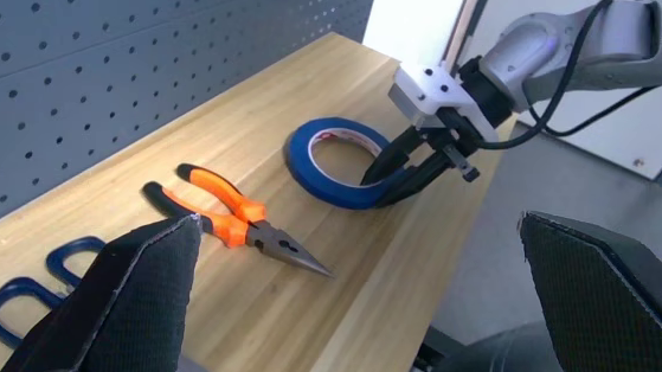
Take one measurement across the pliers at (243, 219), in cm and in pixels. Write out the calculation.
True size ≈ 4.1 cm
Edge pixels: (229, 246), (253, 201)
Size in the image = √((253 − 229)² + (246 − 201)²) = 51 px
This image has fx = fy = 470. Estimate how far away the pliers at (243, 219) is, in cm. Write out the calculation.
Distance from the camera = focal length × true size ÷ size in the image = 470 × 4.1 ÷ 51 = 37.8 cm
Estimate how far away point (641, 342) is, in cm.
6.5
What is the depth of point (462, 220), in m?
0.438
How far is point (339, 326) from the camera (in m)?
0.324
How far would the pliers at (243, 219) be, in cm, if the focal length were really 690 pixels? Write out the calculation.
Distance from the camera = focal length × true size ÷ size in the image = 690 × 4.1 ÷ 51 = 55.5 cm
